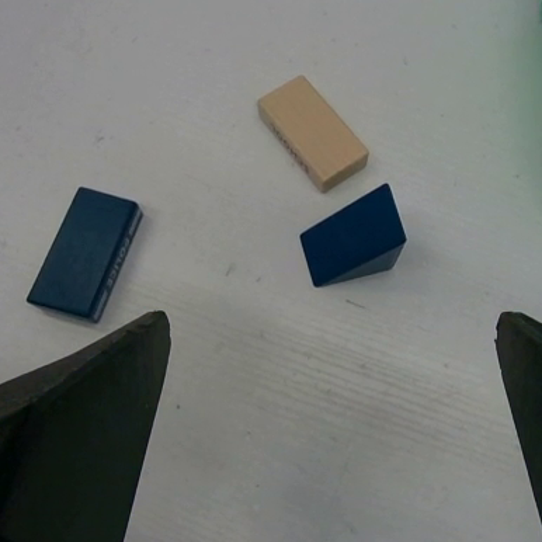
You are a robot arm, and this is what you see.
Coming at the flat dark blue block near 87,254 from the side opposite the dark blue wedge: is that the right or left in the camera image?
left
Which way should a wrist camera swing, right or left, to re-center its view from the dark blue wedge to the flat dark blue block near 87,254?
left
